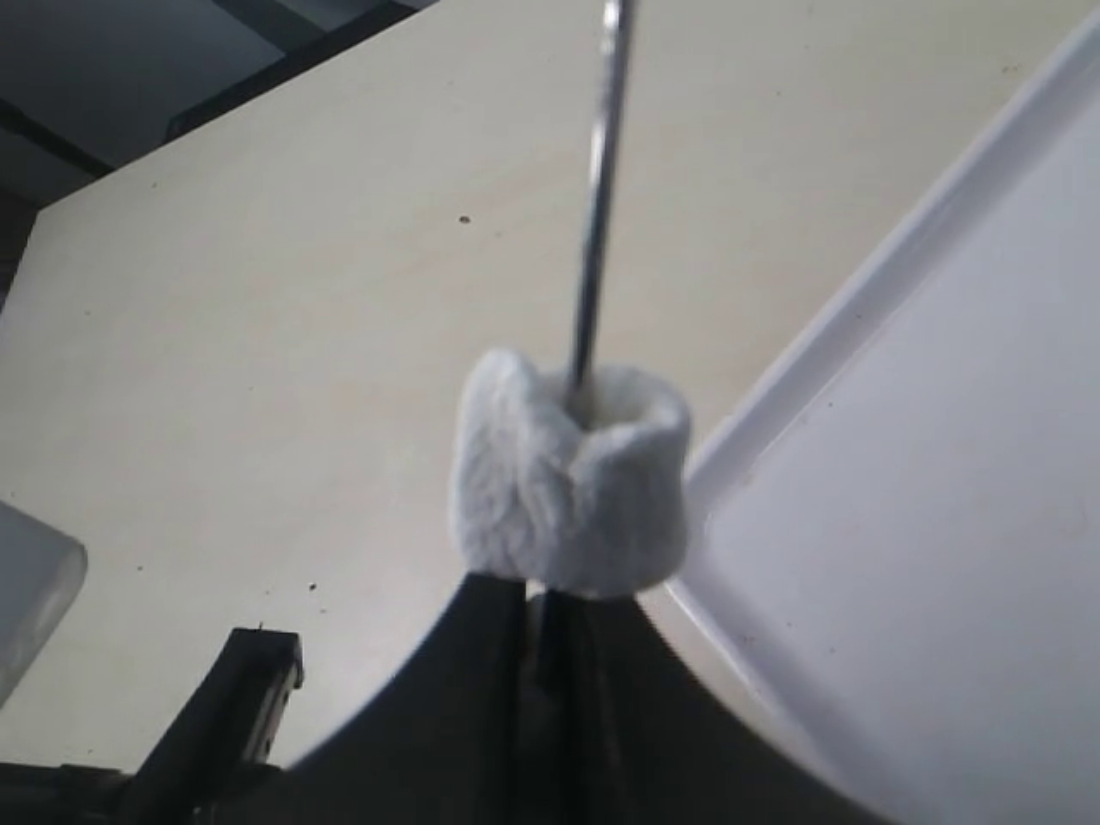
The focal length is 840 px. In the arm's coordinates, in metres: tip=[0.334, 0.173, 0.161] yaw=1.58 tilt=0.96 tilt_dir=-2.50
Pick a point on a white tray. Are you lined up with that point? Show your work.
White tray: at (891, 571)
Spot straight below the gripper: (922, 659)
Offset right in the image ≈ -0.006 m
Offset up in the image ≈ 0.025 m
Image right, in the arm's axes = (cos(yaw), sin(yaw)) = (cos(1.58), sin(1.58)) = (-0.009, 1.000)
Image up, in the arm's axes = (-sin(yaw), cos(yaw)) = (-1.000, -0.009)
Move = offset right × image right + offset up × image up = -0.006 × (-0.009, 1.000) + 0.025 × (-1.000, -0.009) = (-0.025, -0.006) m
Target = tip + move = (0.334, 0.173) + (-0.025, -0.006) = (0.309, 0.167) m
Length of the move = √((-0.025)² + (-0.006)²) = 0.026 m
Lined up (within 0.02 m)? 0.026 ≥ 0.02, so no
